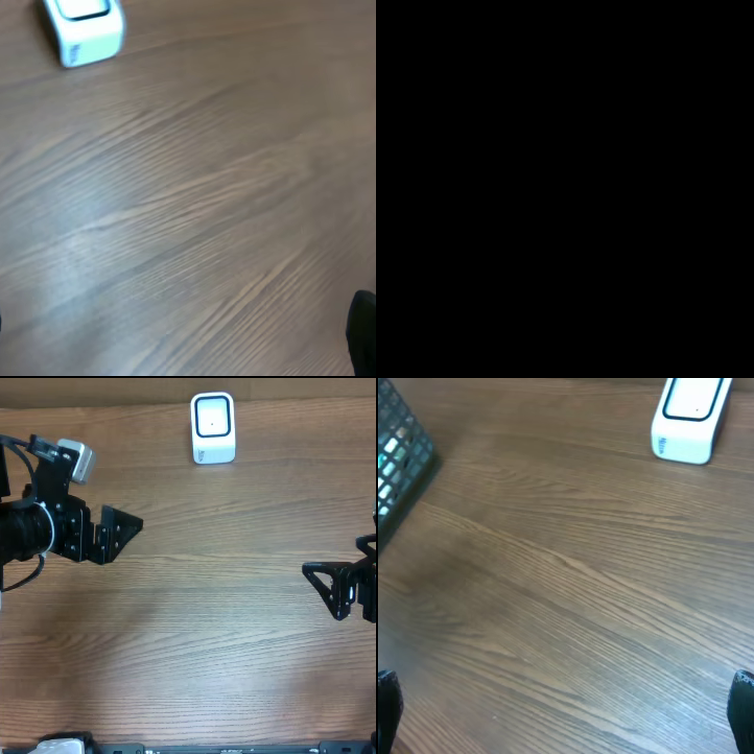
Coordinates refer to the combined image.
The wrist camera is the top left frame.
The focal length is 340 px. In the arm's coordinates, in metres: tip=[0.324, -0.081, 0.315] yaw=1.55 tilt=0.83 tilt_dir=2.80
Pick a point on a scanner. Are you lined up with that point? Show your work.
Scanner: pixel (83, 29)
Where the gripper would land if lowered vertically: (71, 302)
Error right in the picture ≈ -0.022 m (as if seen from straight overhead; perspective puts the point's pixel right of the landing spot)
Error up in the picture ≈ 0.327 m
Picture right, in the arm's axes = (cos(yaw), sin(yaw)) = (cos(1.55), sin(1.55)) = (0.021, 1.000)
Picture up, in the arm's axes = (-sin(yaw), cos(yaw)) = (-1.000, 0.021)
Move = error right * picture right + error up * picture up = -0.022 * (0.021, 1.000) + 0.327 * (-1.000, 0.021) = (-0.327, -0.015) m
Goal = tip + move = (0.324, -0.081) + (-0.327, -0.015) = (-0.003, -0.096) m
Distance to move = sqrt((-0.327)^2 + (-0.015)^2) = 0.327 m
Lined up (within 0.02 m)? 0.327 >= 0.02, so no
